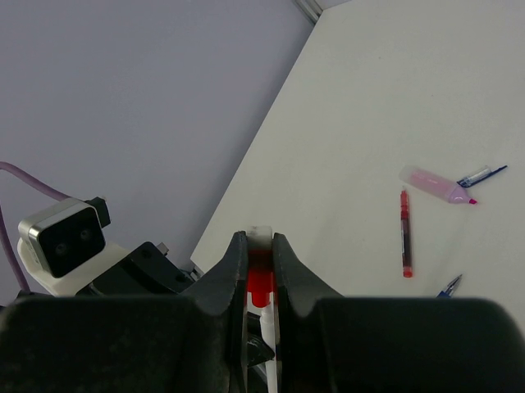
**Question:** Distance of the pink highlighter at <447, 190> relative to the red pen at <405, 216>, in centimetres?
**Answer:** 5.8 cm.

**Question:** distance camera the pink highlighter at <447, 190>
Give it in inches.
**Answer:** 14.8 in.

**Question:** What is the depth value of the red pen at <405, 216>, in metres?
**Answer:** 0.407 m.

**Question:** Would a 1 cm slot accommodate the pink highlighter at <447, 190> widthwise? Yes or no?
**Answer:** No.

